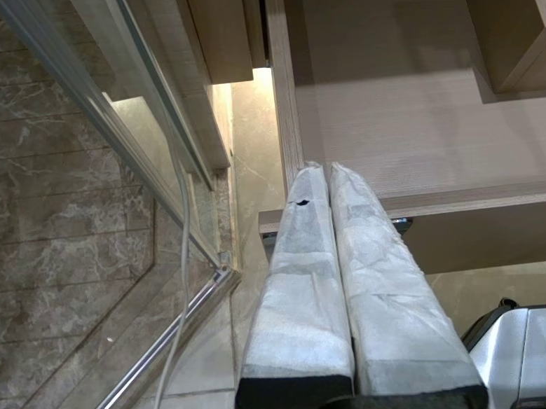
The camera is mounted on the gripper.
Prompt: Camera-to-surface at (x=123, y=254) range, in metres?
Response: approximately 0.732 metres

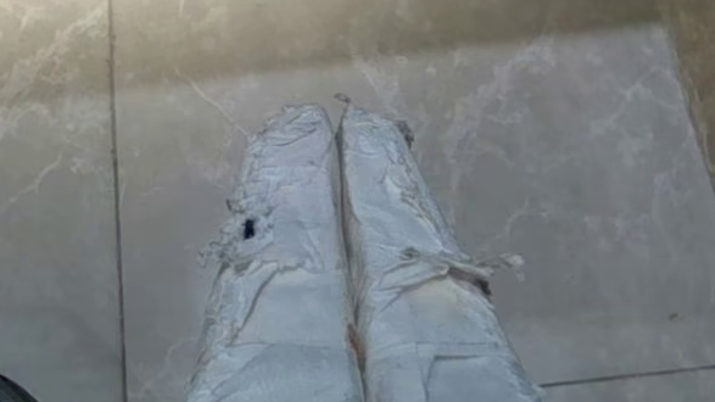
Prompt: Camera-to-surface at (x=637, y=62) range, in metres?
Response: approximately 0.805 metres

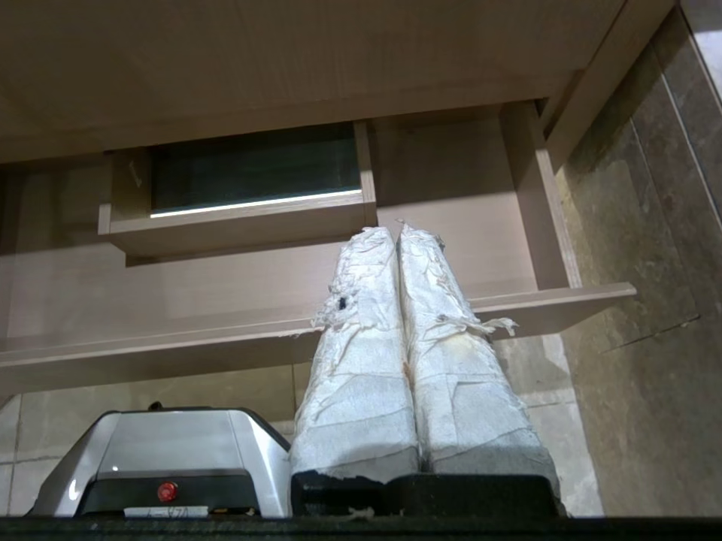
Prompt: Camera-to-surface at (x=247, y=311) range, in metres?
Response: approximately 0.788 metres

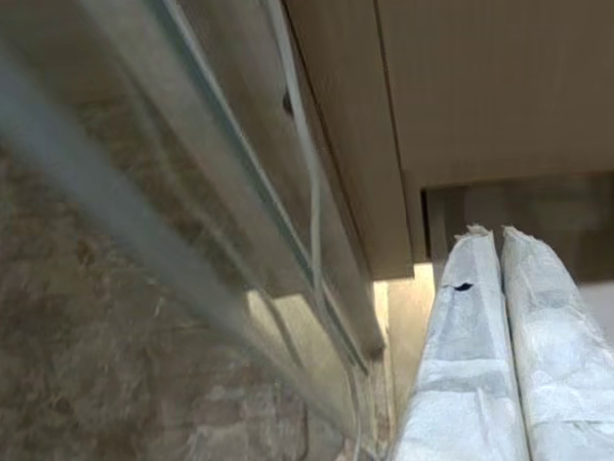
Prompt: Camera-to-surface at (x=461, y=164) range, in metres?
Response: approximately 0.636 metres

